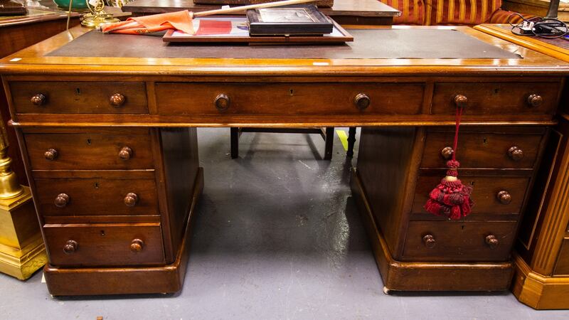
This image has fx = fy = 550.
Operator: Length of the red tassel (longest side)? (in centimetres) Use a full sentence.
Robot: The actual length of the red tassel is close to 35 cm.
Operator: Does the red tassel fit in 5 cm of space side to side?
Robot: no
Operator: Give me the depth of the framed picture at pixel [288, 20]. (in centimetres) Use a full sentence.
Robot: The distance between the lens and the framed picture at pixel [288, 20] is 181 cm.
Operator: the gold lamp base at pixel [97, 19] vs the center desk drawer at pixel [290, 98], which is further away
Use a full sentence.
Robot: Comparing the center desk drawer at pixel [290, 98] and the gold lamp base at pixel [97, 19], the more distant object is the gold lamp base.
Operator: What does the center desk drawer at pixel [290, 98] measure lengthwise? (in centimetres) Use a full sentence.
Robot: Measured along its longest side, the center desk drawer at pixel [290, 98] is about 78 cm.
